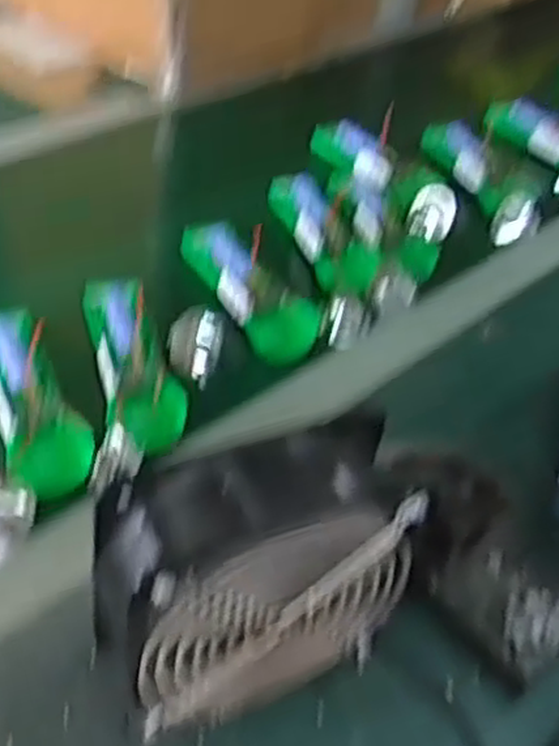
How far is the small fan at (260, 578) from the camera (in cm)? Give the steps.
Opposite edges: (92, 610), (426, 516)
Actual size ≈ 17.1 cm
Size in the image = √((426 − 92)² + (610 − 516)²) = 347 px
Focal length ≈ 850 px
Distance = focal length × actual size ÷ size in the image = 850 × 17.1 ÷ 347 = 41.9 cm
